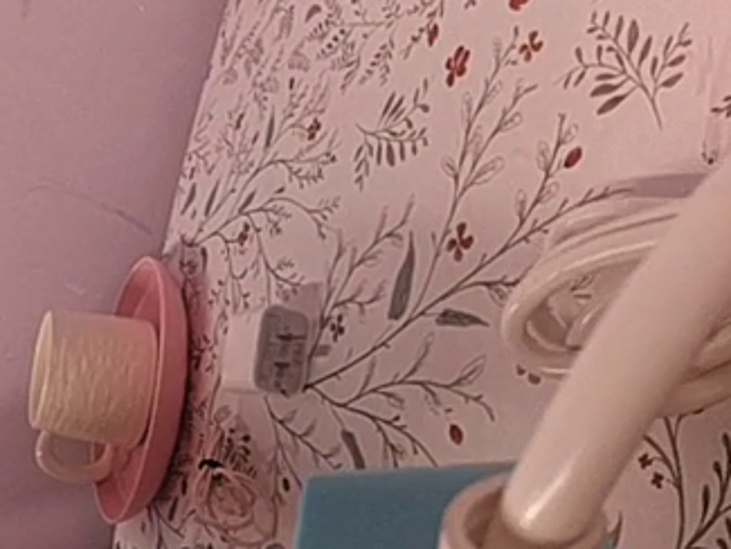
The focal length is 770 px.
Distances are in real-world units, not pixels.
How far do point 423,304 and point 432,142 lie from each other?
0.067 meters

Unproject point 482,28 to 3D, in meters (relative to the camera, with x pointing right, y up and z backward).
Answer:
(0.045, 0.099, -0.294)

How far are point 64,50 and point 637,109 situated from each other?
1.933 feet

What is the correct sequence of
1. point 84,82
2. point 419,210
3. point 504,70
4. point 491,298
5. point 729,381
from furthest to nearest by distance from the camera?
1. point 84,82
2. point 419,210
3. point 504,70
4. point 491,298
5. point 729,381

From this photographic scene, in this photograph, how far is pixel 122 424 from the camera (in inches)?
21.08

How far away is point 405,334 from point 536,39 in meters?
0.120

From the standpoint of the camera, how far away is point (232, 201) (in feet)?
1.663

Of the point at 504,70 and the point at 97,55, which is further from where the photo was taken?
the point at 97,55

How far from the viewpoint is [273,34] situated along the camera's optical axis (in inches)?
20.51

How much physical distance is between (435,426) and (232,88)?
0.390 metres

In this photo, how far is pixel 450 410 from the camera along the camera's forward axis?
0.842 feet

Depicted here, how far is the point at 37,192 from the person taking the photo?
0.647m

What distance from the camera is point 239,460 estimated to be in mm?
404

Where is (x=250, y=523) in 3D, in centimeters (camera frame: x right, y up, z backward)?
(-6.0, -12.6, -37.6)

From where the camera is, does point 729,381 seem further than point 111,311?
No

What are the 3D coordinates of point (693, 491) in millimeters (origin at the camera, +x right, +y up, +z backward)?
(79, -52, -168)

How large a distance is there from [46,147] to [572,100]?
0.545 meters

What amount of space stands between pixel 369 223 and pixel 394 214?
0.021 m

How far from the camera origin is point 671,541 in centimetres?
16.9

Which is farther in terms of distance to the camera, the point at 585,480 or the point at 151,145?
the point at 151,145

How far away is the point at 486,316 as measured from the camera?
0.252 meters

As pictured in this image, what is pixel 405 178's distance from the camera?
0.317m

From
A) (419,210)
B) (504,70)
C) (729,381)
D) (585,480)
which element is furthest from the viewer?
(419,210)
